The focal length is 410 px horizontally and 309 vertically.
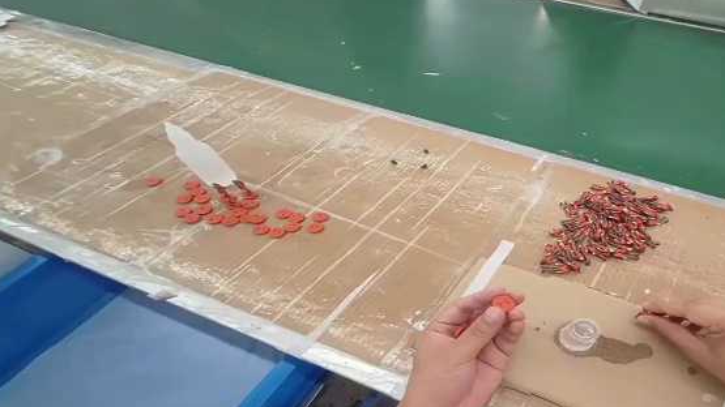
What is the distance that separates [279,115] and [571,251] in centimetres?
49.9

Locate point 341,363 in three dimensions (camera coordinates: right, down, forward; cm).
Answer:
(-2.2, 19.1, 37.0)

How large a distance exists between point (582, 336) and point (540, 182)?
0.273 metres

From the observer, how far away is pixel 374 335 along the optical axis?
38.7 cm

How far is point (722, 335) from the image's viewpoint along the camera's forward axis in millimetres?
223

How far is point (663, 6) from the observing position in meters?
0.769

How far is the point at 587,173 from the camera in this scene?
48.2cm

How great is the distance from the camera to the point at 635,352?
293mm

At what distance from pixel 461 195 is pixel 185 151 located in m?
0.309

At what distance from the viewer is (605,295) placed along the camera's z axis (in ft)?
1.141

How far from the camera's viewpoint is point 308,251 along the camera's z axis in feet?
1.610

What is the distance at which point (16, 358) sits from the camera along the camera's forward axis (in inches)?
29.68

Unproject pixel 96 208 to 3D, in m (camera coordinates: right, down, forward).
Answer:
(-0.300, 0.017, 0.625)

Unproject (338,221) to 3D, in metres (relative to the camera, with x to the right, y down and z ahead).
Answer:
(-0.025, 0.028, 0.515)

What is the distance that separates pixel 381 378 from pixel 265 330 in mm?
136

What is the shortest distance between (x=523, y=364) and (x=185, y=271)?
0.379m

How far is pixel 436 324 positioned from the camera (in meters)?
0.324
